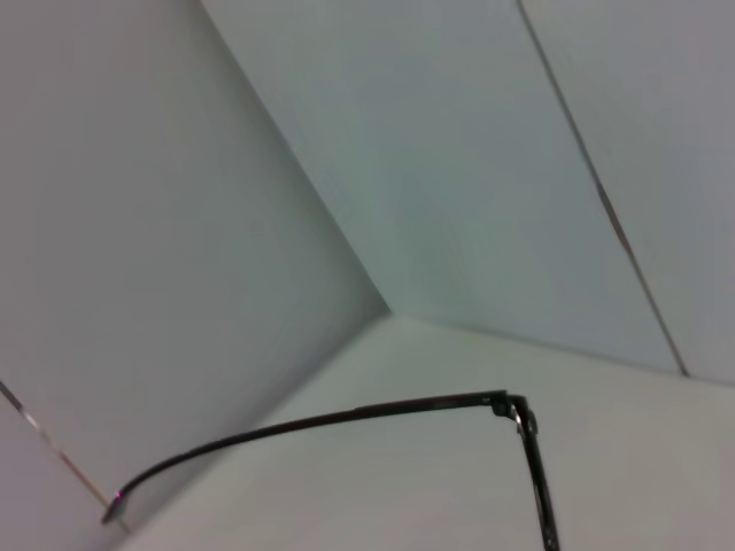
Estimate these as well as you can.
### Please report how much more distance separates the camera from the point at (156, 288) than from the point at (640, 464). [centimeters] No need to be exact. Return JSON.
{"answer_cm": 23}

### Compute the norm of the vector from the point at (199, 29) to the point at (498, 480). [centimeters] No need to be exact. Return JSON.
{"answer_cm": 51}

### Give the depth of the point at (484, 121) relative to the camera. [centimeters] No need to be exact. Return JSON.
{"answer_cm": 51}

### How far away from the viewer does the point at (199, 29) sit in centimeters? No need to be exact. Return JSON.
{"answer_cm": 70}

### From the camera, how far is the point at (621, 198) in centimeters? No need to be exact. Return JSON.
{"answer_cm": 46}

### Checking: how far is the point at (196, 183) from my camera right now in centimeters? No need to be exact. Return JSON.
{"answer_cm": 71}

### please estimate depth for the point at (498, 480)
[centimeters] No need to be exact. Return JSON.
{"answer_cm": 52}

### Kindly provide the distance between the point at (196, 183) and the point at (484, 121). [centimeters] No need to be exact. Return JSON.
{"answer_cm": 33}

